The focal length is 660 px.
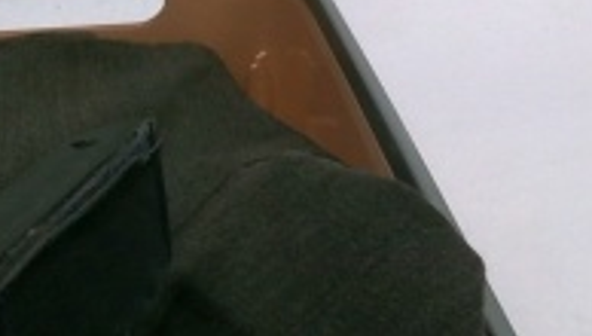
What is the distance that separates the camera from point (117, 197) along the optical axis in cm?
8.7

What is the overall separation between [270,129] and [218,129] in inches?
0.71

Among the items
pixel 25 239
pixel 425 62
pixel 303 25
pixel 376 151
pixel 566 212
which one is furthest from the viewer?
pixel 425 62

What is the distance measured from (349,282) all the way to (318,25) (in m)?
0.155

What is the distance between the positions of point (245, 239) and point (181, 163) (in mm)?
112

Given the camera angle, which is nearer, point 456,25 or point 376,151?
point 376,151

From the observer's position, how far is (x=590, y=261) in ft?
0.849

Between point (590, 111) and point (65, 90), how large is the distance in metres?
0.251

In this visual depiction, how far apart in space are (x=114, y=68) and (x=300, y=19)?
0.070 meters

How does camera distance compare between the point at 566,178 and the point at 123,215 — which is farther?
the point at 566,178

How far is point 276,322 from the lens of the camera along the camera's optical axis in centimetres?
9.4

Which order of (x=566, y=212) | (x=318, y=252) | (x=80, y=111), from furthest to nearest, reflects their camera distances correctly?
1. (x=566, y=212)
2. (x=80, y=111)
3. (x=318, y=252)

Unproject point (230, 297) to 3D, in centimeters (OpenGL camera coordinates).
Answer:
(-0.9, -1.9, -10.1)

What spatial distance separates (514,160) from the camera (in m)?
0.302

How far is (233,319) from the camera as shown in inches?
3.87

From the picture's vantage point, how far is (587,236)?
0.879ft

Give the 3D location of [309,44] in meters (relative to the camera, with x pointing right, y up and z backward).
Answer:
(0.006, 0.046, -0.247)

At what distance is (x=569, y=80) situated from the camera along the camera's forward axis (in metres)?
0.351

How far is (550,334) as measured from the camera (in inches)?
9.23

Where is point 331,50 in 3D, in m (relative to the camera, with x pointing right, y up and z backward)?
(0.012, 0.039, -0.220)

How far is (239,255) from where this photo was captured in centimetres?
10.6

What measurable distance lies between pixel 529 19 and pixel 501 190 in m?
0.165

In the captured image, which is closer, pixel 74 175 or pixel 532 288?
pixel 74 175
